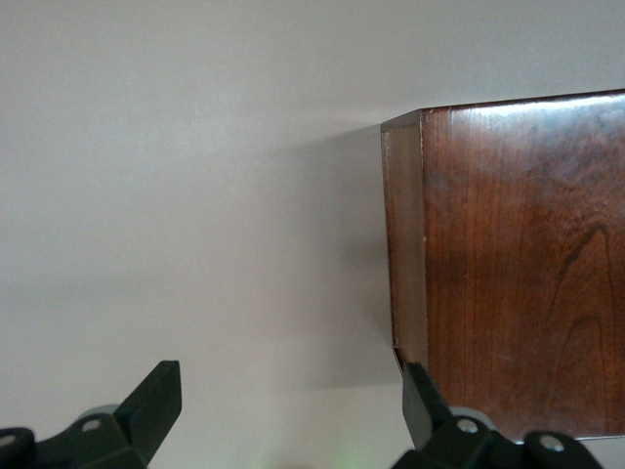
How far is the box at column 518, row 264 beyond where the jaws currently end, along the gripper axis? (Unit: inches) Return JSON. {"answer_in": 7.4}
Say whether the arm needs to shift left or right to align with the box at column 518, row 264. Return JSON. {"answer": "right"}
